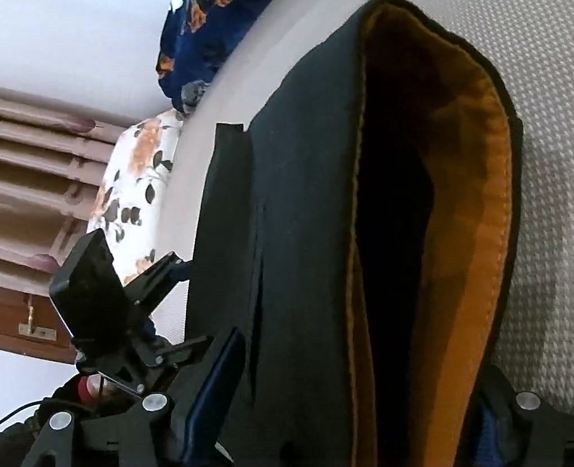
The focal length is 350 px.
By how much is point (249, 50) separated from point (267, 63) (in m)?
0.13

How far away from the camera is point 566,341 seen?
0.07m

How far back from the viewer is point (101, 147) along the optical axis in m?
1.20

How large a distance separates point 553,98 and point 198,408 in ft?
0.46

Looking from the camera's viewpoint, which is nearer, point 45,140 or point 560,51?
point 560,51

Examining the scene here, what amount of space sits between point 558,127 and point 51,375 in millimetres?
1646

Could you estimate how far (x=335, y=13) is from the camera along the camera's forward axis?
0.805 feet

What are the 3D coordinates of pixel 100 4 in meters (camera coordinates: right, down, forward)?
(-0.494, -0.567, 0.647)

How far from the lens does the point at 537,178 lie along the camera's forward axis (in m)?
0.09

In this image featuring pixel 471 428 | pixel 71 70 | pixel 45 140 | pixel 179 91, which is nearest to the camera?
pixel 471 428

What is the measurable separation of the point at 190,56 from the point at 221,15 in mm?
144

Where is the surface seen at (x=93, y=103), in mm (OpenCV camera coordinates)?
(-766, -495, 1136)

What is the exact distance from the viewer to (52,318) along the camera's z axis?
3.752ft

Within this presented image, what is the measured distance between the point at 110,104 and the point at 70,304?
3.844 feet

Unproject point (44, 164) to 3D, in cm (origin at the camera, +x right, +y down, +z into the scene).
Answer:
(-92.7, -25.7, 106.7)

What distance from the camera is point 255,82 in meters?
0.39

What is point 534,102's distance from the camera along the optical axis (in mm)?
94

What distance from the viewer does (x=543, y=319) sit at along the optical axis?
8.2cm

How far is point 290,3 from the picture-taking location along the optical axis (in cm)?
36.1

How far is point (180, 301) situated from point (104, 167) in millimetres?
997

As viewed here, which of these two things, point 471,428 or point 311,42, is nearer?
point 471,428

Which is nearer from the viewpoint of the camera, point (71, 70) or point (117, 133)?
point (71, 70)

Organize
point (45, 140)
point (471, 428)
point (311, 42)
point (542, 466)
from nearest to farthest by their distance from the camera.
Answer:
1. point (542, 466)
2. point (471, 428)
3. point (311, 42)
4. point (45, 140)
